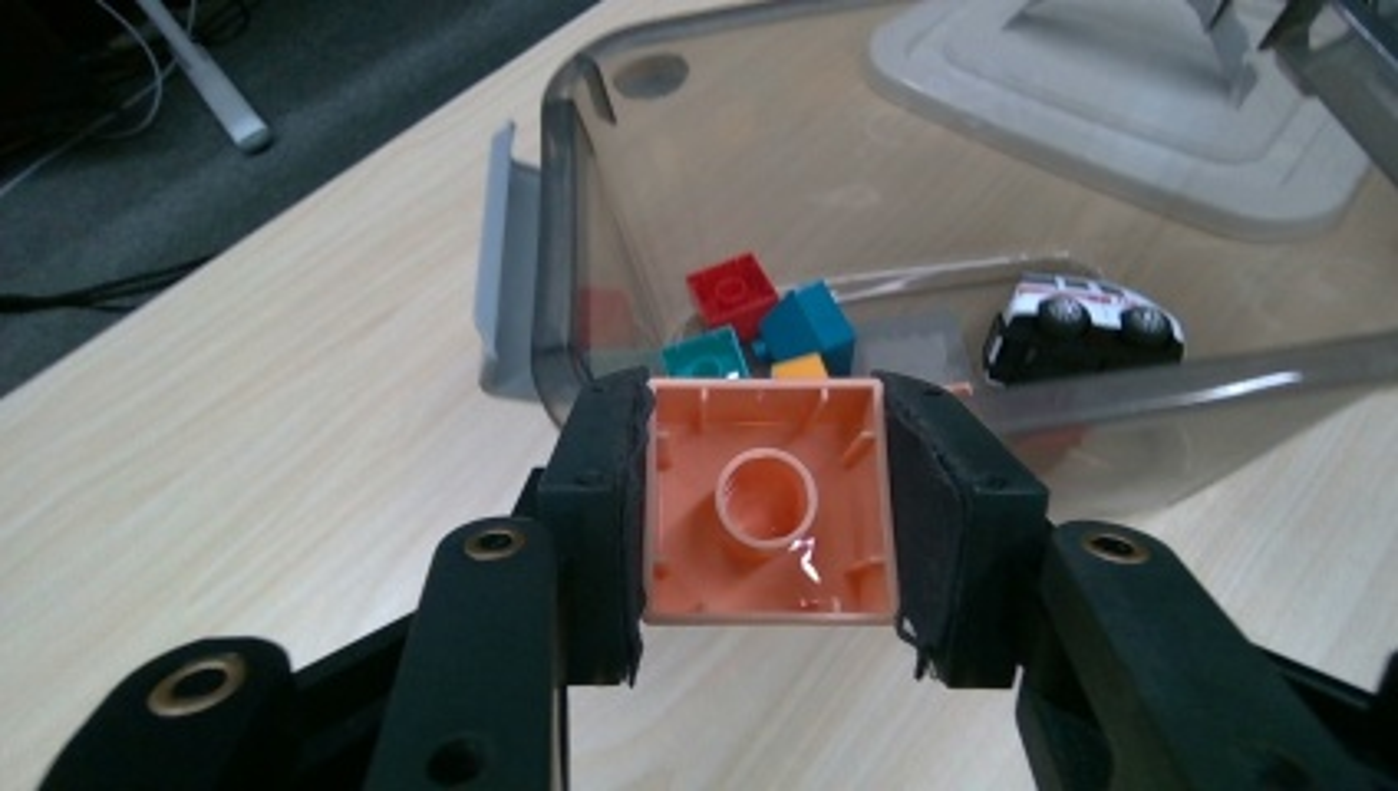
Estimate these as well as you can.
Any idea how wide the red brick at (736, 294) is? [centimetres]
3.4 cm
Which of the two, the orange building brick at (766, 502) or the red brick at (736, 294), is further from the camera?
the red brick
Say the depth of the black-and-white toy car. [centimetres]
25.4 cm
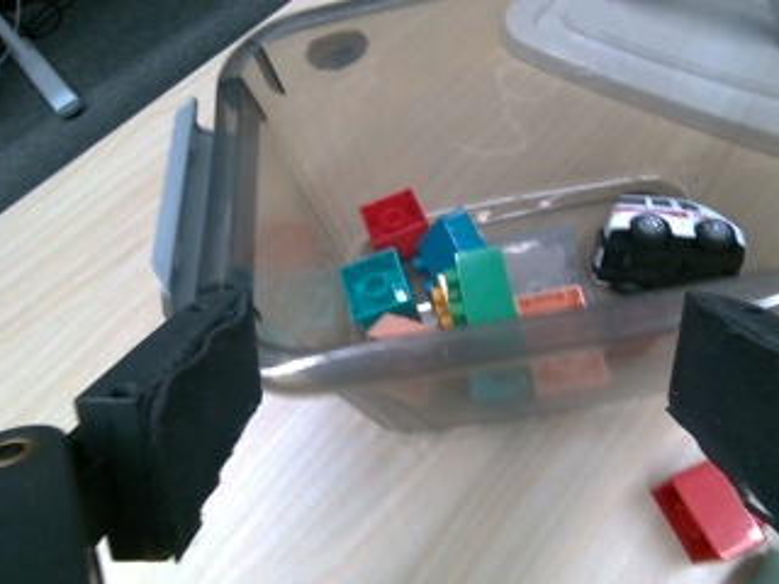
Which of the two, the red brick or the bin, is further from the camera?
the red brick
